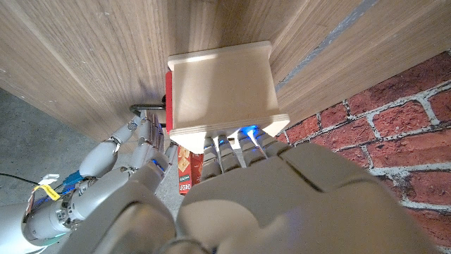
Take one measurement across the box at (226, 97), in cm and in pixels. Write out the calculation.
Physical size ~ 12.5 cm
Edge pixels: (172, 106), (275, 90)
Apparent size = sqrt((275 - 172)**2 + (106 - 90)**2) = 104 px
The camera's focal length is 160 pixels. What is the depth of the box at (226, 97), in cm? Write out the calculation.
Distance = focal length * physical size / apparent size = 160 * 12.5 / 104 = 19.2 cm
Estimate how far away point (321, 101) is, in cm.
41.4
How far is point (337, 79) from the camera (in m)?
0.32
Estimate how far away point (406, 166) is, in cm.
35.9
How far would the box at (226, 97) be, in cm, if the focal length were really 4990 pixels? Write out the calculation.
Distance = focal length * physical size / apparent size = 4990 * 12.5 / 104 = 599.8 cm
